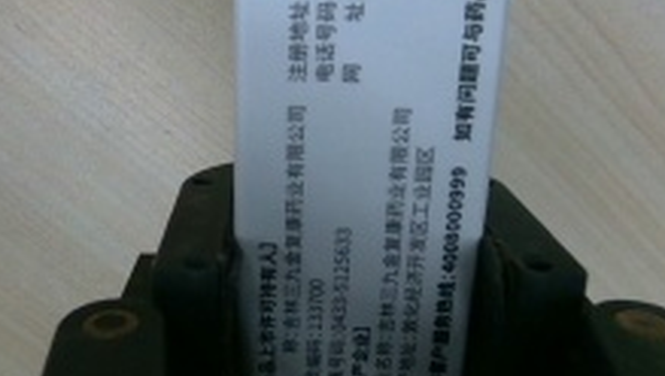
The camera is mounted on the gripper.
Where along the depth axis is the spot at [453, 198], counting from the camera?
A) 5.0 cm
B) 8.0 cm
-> B
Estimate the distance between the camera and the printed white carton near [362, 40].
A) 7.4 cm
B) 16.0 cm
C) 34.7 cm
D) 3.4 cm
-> A
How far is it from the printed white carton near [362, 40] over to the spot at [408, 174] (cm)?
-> 1.6 cm
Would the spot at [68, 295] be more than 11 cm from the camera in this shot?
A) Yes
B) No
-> A
